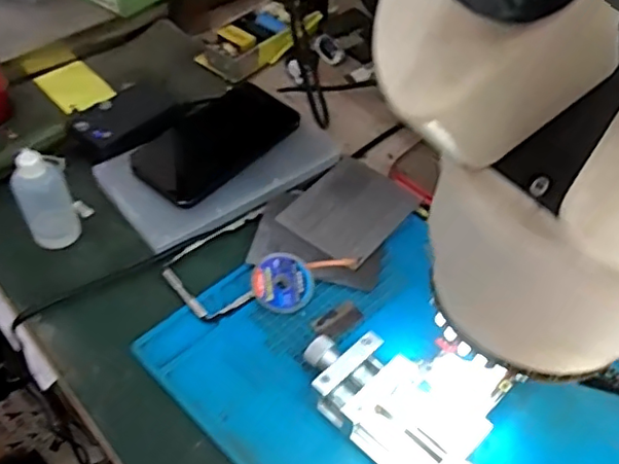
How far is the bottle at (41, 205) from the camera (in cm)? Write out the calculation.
Endpoints: (23, 149), (65, 248)
Physical span ≈ 8.2 cm
Span in pixels = √((65 − 23)² + (248 − 149)²) = 108 px
Focal length ≈ 590 px
Depth = focal length × physical span / span in pixels = 590 × 8.2 / 108 = 44.8 cm
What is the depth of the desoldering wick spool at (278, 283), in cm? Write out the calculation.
Endpoints: (251, 283), (314, 283)
Physical span ≈ 4.7 cm
Span in pixels = 314 − 251 = 63 px
Depth = focal length × physical span / span in pixels = 590 × 4.7 / 63 = 44.0 cm
